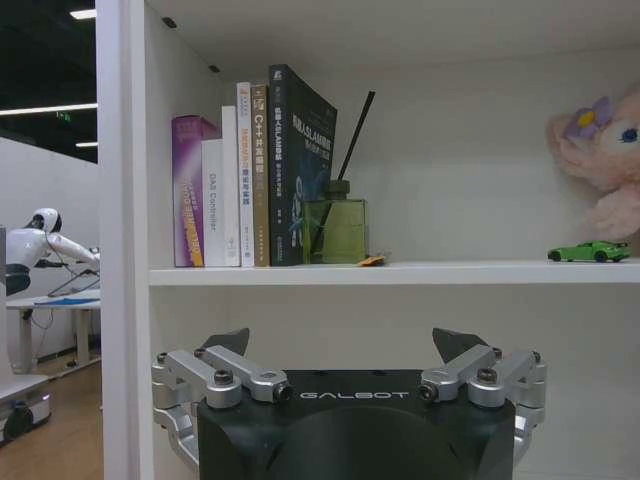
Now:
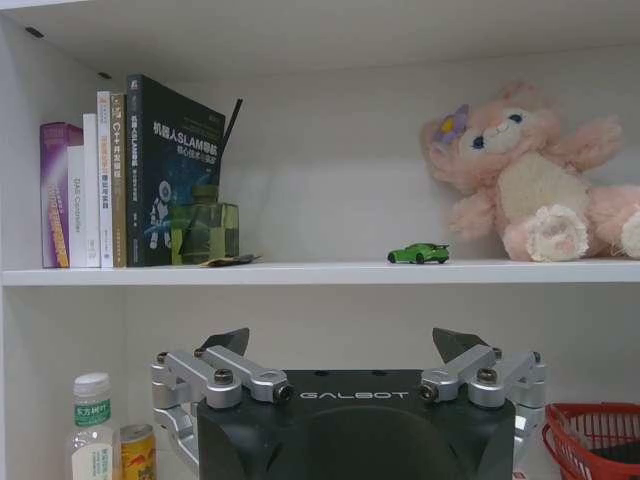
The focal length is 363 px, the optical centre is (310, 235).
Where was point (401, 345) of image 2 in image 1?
[522, 347]
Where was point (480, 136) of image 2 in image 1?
[633, 128]
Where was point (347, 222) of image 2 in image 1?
[467, 220]
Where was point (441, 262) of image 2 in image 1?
[615, 260]
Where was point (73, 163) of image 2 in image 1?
[208, 158]
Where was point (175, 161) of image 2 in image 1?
[304, 156]
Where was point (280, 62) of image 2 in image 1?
[405, 54]
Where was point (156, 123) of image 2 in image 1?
[294, 115]
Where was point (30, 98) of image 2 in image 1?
[165, 90]
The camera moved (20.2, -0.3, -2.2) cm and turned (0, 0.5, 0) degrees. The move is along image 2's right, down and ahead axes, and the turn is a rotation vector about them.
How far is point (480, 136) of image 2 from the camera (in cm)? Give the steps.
In image 1: (633, 128)
Lens distortion: small
Corrected for the turn = (633, 128) rotated by (0, -0.5, 0) degrees = (627, 129)
Shift in x = 627 - 480 = 147 px
Pixels from centre = 627 - 310 = 317 px
Depth = (focal length * move right - pixels from centre * move ahead) / shift = (363 * 20.2 - 317 * (-2.2)) / 147 = (7332.6 - (-697.4)) / 147 = 8030 / 147 = 54.6 cm
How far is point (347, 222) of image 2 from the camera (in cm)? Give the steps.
In image 1: (467, 220)
Lens distortion: small
Corrected for the turn = (467, 220) rotated by (0, -0.5, 0) degrees = (463, 220)
Shift in x = 463 - 347 = 116 px
Pixels from centre = 463 - 310 = 153 px
Depth = (focal length * move right - pixels from centre * move ahead) / shift = (363 * 20.2 - 153 * (-2.2)) / 116 = (7332.6 - (-336.6)) / 116 = 7669.2 / 116 = 66.1 cm
